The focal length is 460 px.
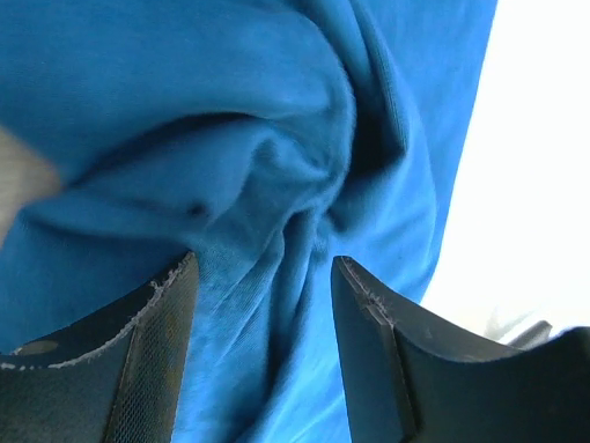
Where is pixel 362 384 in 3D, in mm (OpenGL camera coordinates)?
(15, -36, -103)

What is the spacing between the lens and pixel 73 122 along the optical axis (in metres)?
0.106

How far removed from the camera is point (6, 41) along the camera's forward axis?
0.092 meters

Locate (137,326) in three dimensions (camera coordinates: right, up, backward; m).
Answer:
(-0.030, -0.020, -0.085)

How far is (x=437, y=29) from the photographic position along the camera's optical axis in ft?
0.595

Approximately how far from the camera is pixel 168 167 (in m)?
0.122

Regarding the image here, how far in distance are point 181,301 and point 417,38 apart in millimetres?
133

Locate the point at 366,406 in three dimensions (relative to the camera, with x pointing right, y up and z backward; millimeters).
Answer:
(15, -40, -100)

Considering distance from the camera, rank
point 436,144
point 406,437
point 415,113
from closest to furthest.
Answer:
1. point 406,437
2. point 415,113
3. point 436,144

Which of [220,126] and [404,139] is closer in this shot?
[220,126]

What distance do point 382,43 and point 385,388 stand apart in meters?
0.115

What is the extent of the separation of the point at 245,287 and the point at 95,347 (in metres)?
0.085

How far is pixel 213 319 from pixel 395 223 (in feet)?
0.311

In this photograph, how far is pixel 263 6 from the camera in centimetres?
12.7

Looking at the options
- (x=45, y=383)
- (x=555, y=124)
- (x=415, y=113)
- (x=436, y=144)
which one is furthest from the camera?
(x=555, y=124)

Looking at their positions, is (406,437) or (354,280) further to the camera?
(354,280)

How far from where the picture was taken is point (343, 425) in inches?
10.03

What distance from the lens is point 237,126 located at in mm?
132

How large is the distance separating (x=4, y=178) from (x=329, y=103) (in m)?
0.097

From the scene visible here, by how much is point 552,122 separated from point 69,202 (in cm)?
28.6

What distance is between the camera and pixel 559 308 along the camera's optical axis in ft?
1.574

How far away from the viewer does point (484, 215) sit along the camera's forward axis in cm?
27.8
